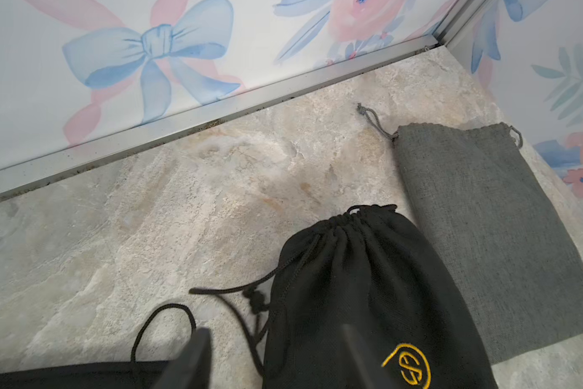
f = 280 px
Sideways move to line up with the flat grey pouch at column 491, row 225, please. (in centimeters) Tell me briefly.
Answer: 24.1 cm to the right, roughly.
Along the gripper's forward direction, how far do the fingertips have left to the flat grey pouch at column 491, row 225, in centimeters? Tell me briefly.
Answer: 19.7 cm or so.
